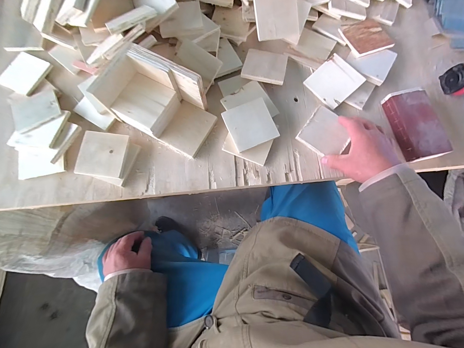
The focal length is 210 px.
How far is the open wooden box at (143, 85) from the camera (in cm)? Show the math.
Edge pixels: (78, 85), (206, 107)
Real size ≈ 25.7 cm
Size in the image = sqrt((206 - 78)^2 + (107 - 85)^2) = 130 px
Depth = focal length * real size / size in the image = 210 * 25.7 / 130 = 41.5 cm
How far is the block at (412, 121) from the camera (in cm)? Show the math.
Edge pixels: (400, 90), (430, 158)
Real size ≈ 15.3 cm
Size in the image = sqrt((430 - 400)^2 + (158 - 90)^2) = 74 px
Depth = focal length * real size / size in the image = 210 * 15.3 / 74 = 43.4 cm
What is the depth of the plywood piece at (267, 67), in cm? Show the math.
Edge pixels: (243, 63), (285, 71)
Real size ≈ 9.9 cm
Size in the image = sqrt((285 - 243)^2 + (71 - 63)^2) = 43 px
Depth = focal length * real size / size in the image = 210 * 9.9 / 43 = 48.3 cm
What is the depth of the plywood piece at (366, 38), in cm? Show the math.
Edge pixels: (338, 30), (394, 44)
Real size ≈ 13.7 cm
Size in the image = sqrt((394 - 338)^2 + (44 - 30)^2) = 58 px
Depth = focal length * real size / size in the image = 210 * 13.7 / 58 = 49.6 cm
